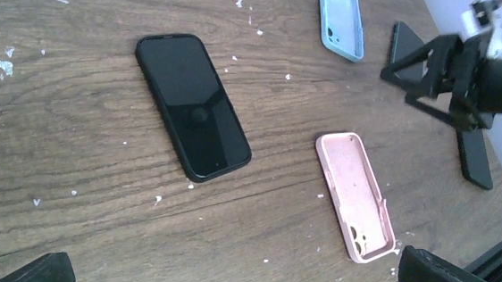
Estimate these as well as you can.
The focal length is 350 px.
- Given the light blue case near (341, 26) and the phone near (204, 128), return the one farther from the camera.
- The light blue case.
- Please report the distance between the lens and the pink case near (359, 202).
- 427 millimetres.
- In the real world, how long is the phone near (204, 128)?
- 153 millimetres.
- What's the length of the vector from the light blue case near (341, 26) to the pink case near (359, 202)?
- 271 millimetres.
